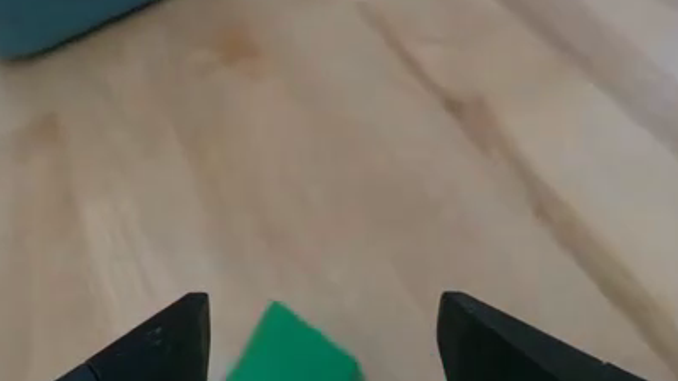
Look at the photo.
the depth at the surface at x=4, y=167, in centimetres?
I'd say 22.0 cm.
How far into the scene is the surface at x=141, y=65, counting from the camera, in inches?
That's 9.7 in.
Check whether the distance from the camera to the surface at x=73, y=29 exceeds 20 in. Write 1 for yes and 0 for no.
0
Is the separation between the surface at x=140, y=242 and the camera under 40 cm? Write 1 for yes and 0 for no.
1
